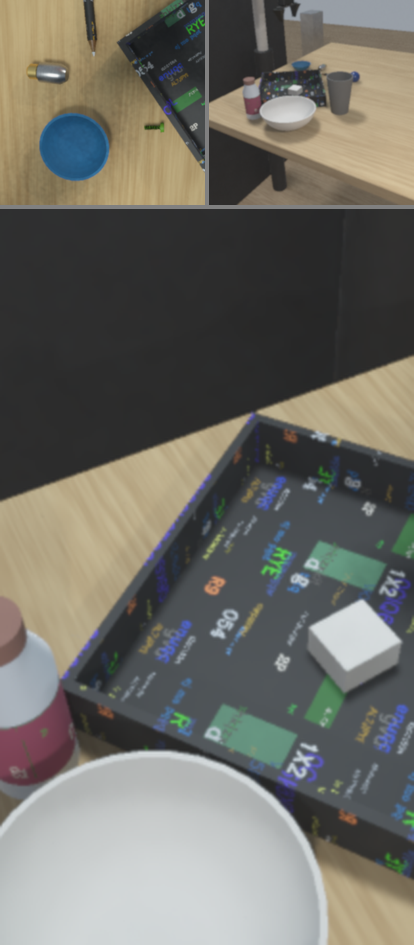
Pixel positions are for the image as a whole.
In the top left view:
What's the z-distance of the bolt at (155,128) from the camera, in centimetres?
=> 34.2
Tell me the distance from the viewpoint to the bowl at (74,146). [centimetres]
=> 36.8
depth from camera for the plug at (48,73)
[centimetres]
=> 34.0
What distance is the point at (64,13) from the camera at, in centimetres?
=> 35.0
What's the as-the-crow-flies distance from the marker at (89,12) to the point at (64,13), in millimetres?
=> 33
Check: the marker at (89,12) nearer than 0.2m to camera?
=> No.
